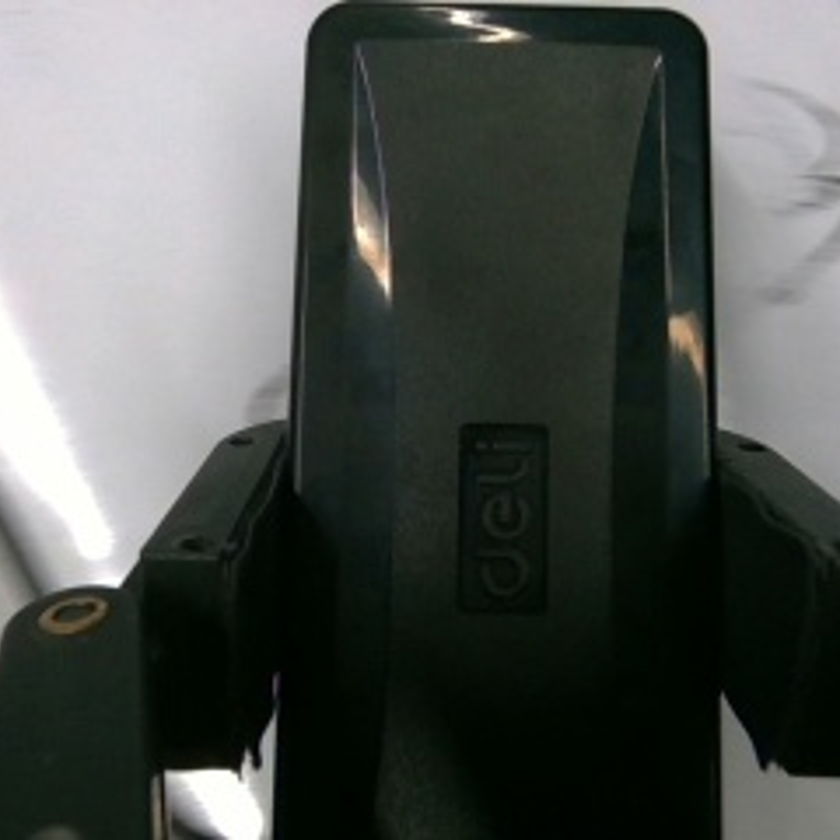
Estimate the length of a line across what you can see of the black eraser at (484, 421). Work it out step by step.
Physical size ≈ 4.2 cm
Edge pixels: (295, 421), (708, 421)
Size in the image = 708 - 295 = 413 px
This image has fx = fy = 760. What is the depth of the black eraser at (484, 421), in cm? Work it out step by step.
Distance = focal length * physical size / size in the image = 760 * 4.2 / 413 = 7.7 cm
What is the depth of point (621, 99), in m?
0.08
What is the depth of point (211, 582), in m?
0.06
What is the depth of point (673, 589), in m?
0.07
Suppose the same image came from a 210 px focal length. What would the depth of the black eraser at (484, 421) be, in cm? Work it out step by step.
Distance = focal length * physical size / size in the image = 210 * 4.2 / 413 = 2.1 cm
